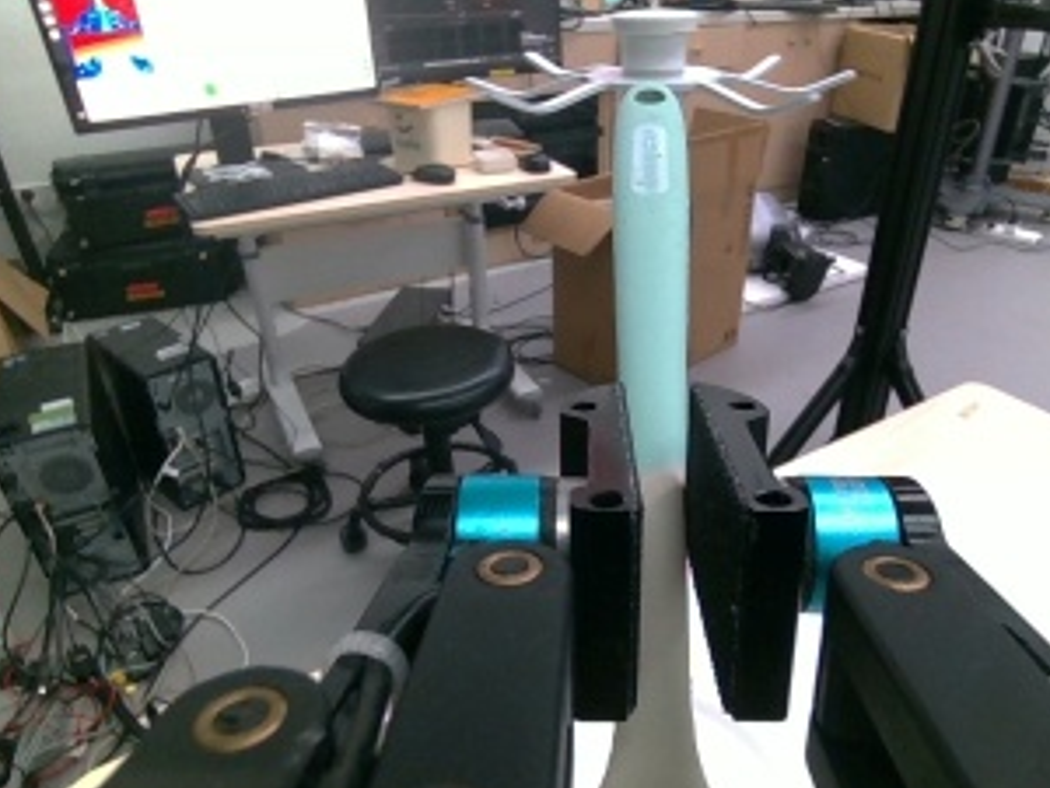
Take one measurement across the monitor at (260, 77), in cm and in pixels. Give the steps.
Actual size ≈ 59.6 cm
Opposite edges: (57, 77), (376, 77)
Size in pixels = 376 − 57 = 319 px
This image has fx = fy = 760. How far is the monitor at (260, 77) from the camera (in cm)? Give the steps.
Depth = focal length × actual size / size in pixels = 760 × 59.6 / 319 = 142.0 cm
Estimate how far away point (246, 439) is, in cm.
192.0
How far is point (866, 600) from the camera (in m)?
0.065
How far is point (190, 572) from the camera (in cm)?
155.2
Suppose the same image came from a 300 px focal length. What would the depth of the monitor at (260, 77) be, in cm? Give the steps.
Depth = focal length × actual size / size in pixels = 300 × 59.6 / 319 = 56.1 cm
